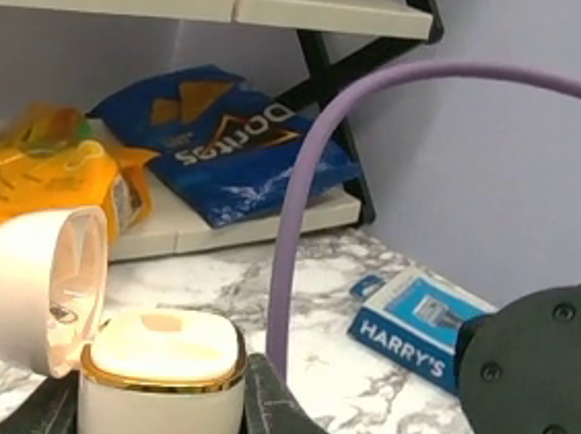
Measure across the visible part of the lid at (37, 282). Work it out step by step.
Actual span ≈ 2.2 cm
Edge pixels: (37, 212), (37, 373)
Span in pixels = 373 - 212 = 161 px
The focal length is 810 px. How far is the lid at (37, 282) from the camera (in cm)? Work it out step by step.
Depth = focal length × actual span / span in pixels = 810 × 2.2 / 161 = 11.1 cm
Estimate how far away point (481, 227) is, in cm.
84.1
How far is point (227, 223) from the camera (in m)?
0.734
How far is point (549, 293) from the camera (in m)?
0.238
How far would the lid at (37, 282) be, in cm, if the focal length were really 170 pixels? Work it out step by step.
Depth = focal length × actual span / span in pixels = 170 × 2.2 / 161 = 2.3 cm
